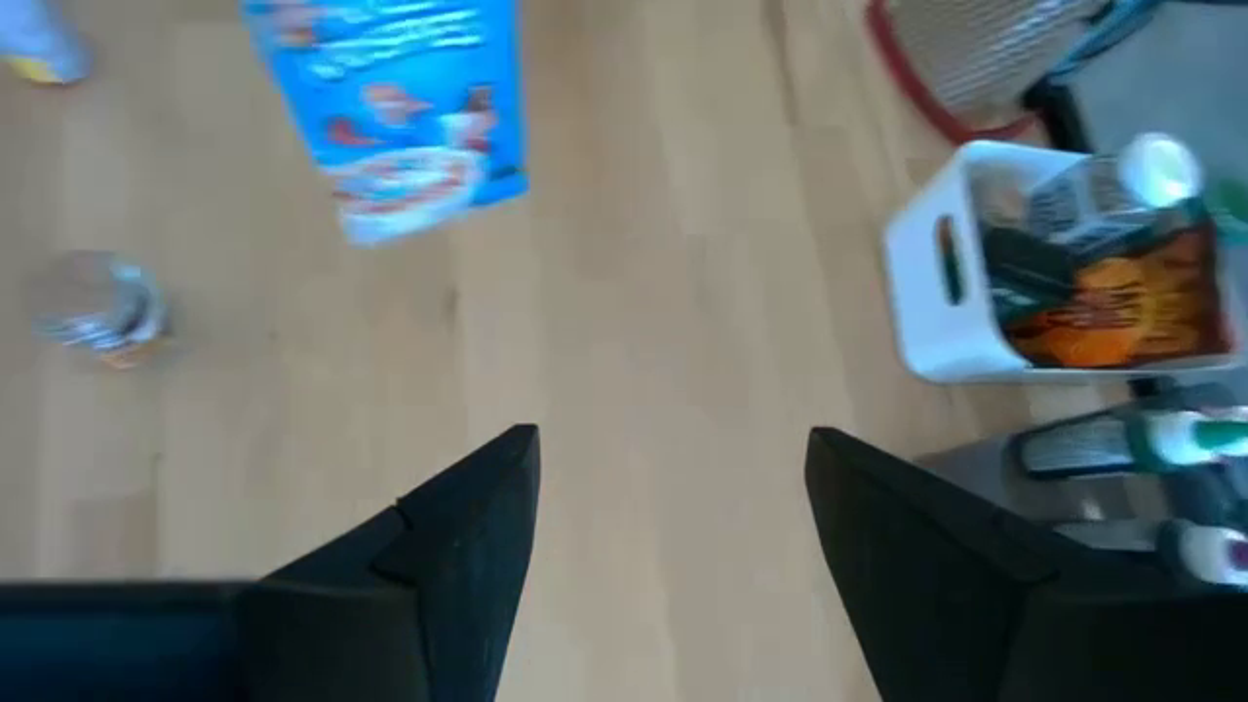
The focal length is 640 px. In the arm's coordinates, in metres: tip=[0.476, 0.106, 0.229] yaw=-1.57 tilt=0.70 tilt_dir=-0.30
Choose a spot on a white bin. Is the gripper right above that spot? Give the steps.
White bin: at (1065, 264)
Where the gripper would land: (529, 516)
Gap right in the picture ≈ 0.294 m
Gap up in the picture ≈ 0.142 m
Picture right, in the arm's axes = (cos(yaw), sin(yaw)) = (cos(-1.57), sin(-1.57)) = (0.001, -1.000)
Picture up, in the arm's axes = (-sin(yaw), cos(yaw)) = (1.000, 0.001)
Move = gap right × picture right + gap up × picture up = 0.294 × (0.001, -1.000) + 0.142 × (1.000, 0.001) = (0.142, -0.294) m
Goal = tip + move = (0.476, 0.106) + (0.142, -0.294) = (0.618, -0.188) m
Length of the move = √(0.142² + (-0.294)²) = 0.326 m
Lined up (within 0.02 m)? 0.326 ≥ 0.02, so no
